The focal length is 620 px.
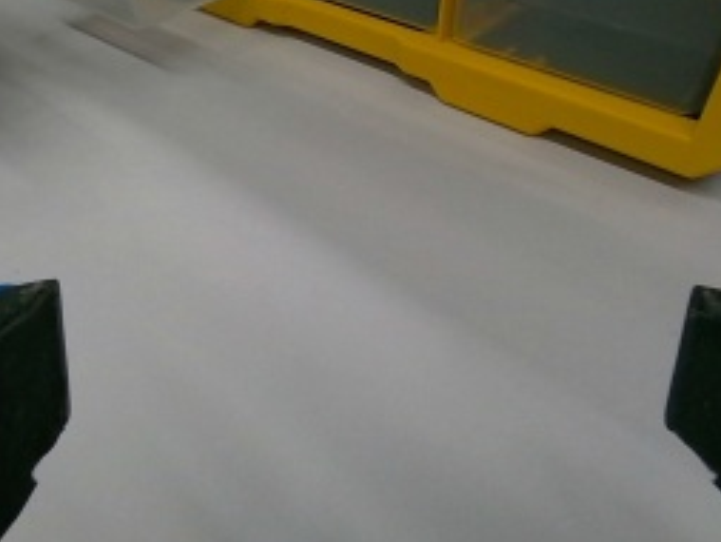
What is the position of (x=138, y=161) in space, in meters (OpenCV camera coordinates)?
(-0.101, -0.050, 0.271)

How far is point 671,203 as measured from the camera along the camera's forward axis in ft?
0.83

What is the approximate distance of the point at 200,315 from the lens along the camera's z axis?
207 mm

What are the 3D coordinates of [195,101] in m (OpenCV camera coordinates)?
(-0.085, -0.087, 0.309)

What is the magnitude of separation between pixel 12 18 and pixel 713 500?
0.45 meters

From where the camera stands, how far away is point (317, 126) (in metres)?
0.29

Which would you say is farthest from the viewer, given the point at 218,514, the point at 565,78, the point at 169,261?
the point at 565,78

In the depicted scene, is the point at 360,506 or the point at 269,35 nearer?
the point at 360,506

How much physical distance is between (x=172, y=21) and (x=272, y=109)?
13.4 centimetres

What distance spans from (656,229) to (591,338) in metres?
0.06

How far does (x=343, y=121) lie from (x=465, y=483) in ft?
0.60

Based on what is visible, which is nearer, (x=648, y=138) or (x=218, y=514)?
(x=218, y=514)

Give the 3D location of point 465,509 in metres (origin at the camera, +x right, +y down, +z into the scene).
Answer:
(0.026, 0.061, 0.163)

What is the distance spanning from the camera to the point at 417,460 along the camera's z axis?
17.2cm

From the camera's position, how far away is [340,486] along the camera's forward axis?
166 millimetres

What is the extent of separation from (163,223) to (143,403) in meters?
0.08

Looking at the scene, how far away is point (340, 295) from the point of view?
0.21 meters

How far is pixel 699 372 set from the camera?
0.294ft

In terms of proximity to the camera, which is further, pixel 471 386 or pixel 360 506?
pixel 471 386

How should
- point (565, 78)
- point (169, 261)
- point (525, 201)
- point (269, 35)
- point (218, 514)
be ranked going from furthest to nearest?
point (269, 35), point (565, 78), point (525, 201), point (169, 261), point (218, 514)

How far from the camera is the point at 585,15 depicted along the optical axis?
0.844 feet

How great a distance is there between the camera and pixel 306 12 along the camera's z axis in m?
0.34

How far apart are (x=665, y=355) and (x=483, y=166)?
0.350 ft
